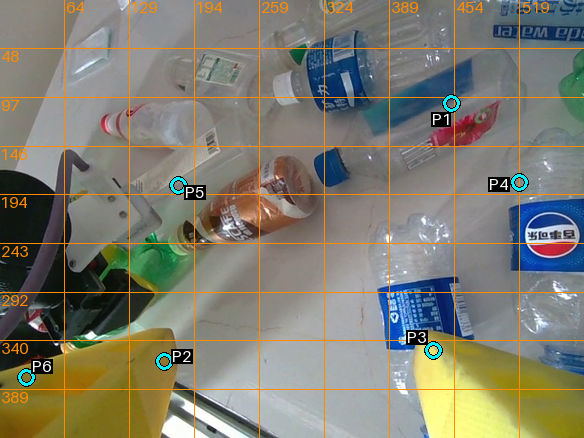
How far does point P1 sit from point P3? Roughly 23.1 cm in a straight line.
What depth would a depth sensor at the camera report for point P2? Point P2 sits about 8.7 cm away.
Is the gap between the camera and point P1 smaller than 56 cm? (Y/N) Y
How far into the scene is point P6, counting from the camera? That's 6.6 cm.
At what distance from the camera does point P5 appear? Approximately 35.6 cm.
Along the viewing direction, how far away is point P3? The camera is 8.2 cm from point P3.
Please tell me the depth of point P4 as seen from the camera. Maybe 22.6 cm.
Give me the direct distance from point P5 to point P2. Just about 28.9 cm.
